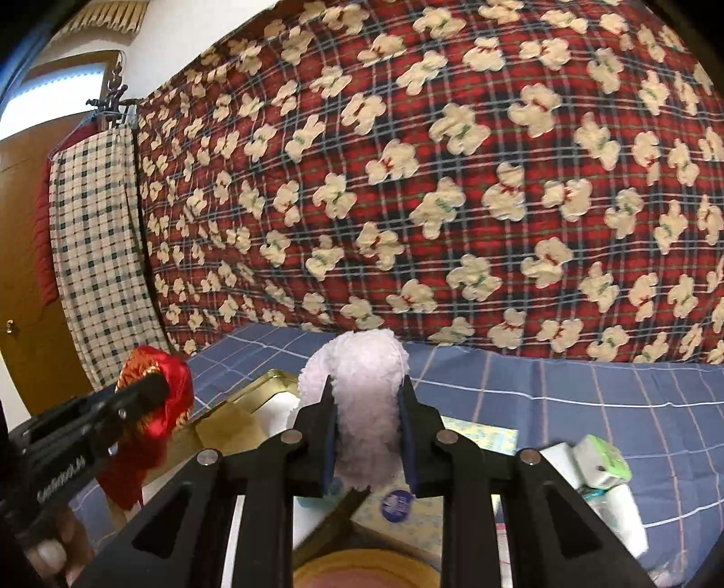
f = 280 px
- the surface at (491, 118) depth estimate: 0.260 m
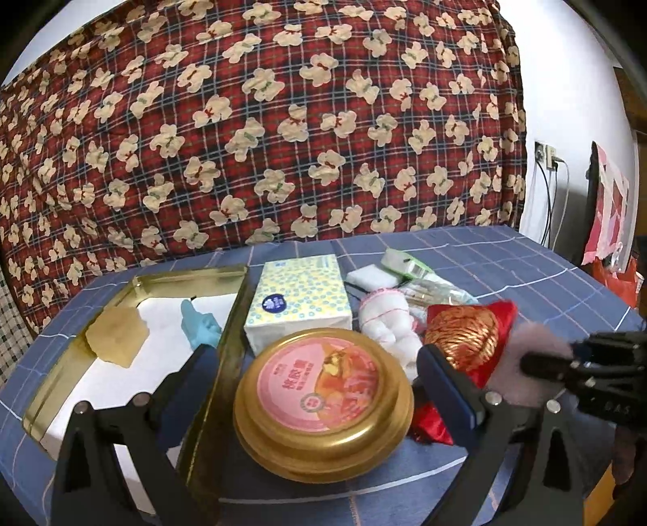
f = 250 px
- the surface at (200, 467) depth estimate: 0.097 m
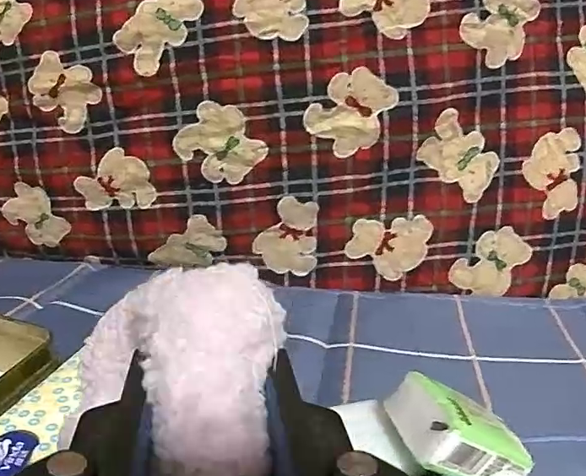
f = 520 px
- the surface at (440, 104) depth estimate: 0.400 m
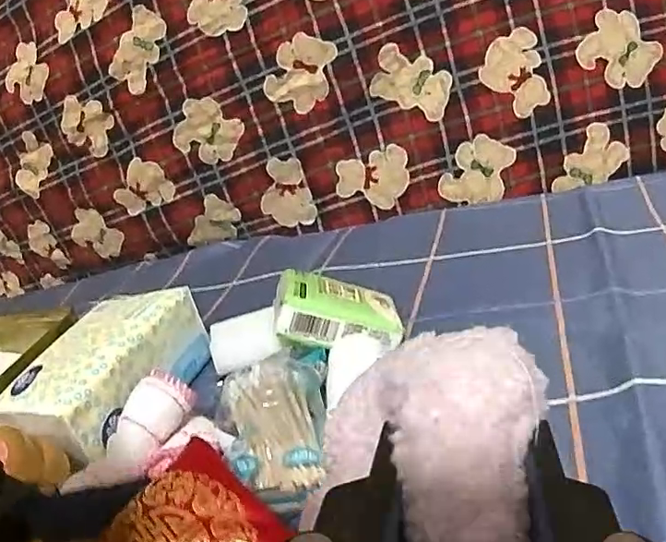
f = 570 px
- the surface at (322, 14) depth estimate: 0.464 m
